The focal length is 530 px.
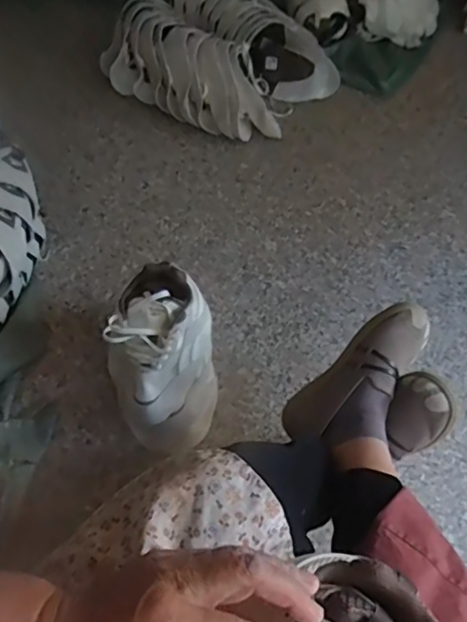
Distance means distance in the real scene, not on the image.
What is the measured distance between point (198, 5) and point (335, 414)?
1068mm

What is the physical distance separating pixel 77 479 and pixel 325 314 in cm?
49.7

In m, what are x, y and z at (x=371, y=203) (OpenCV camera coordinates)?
(0.289, -0.225, 1.112)

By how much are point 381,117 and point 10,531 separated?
3.727 ft

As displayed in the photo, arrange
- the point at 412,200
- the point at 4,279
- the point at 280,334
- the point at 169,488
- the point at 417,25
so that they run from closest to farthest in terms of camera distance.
the point at 169,488 → the point at 4,279 → the point at 280,334 → the point at 412,200 → the point at 417,25

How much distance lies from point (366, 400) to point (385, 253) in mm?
449

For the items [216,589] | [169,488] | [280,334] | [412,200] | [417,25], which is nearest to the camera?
[216,589]

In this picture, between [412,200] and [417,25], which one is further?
[417,25]

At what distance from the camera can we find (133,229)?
1039 millimetres

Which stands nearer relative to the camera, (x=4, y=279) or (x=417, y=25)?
(x=4, y=279)

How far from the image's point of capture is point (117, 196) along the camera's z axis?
1.078m

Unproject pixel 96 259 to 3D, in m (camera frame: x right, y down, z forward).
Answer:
(-0.256, -0.096, 0.992)

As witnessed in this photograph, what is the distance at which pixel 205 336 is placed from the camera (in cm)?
79.3

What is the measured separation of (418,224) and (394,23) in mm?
611

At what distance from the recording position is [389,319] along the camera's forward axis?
2.369 feet

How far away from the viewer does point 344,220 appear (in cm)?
108.3

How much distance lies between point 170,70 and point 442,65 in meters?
0.744

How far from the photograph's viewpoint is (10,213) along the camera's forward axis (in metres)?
0.789

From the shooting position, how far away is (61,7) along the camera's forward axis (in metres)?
1.452

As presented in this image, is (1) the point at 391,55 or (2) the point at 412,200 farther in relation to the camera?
(1) the point at 391,55

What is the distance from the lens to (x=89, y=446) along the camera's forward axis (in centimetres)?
82.6

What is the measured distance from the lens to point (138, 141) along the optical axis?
3.814 feet

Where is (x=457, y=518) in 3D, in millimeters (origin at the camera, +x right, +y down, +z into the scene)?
(331, 307, 798)
